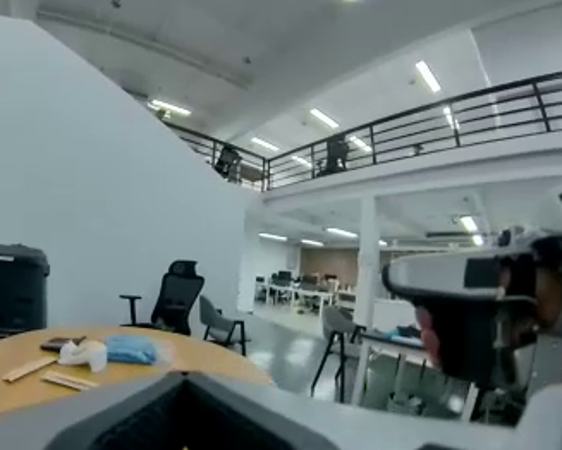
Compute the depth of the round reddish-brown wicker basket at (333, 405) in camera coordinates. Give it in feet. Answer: I can't see the round reddish-brown wicker basket here.
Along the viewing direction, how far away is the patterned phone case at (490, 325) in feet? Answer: I don't see a patterned phone case.
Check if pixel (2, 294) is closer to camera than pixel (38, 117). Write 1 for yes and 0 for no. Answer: 1
